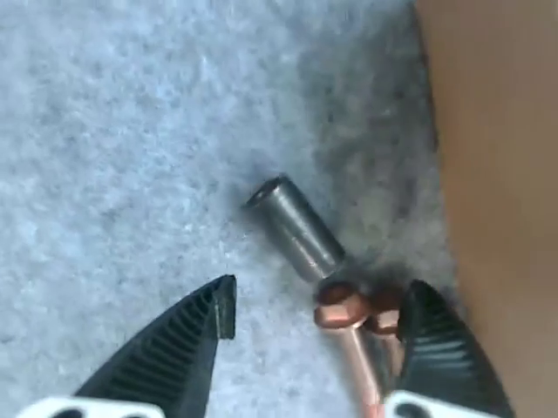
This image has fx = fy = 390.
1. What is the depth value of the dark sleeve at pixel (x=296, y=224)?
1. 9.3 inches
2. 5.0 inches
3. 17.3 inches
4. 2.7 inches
2.
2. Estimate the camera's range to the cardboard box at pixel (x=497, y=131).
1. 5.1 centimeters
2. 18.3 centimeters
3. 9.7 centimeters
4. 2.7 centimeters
3.
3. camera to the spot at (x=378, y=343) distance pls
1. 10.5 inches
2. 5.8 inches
2.
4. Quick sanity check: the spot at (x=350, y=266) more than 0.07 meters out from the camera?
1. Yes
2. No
1.
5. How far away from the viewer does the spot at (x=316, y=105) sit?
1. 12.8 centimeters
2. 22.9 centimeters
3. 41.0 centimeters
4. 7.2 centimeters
1.
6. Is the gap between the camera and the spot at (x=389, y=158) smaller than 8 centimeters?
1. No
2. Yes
1.
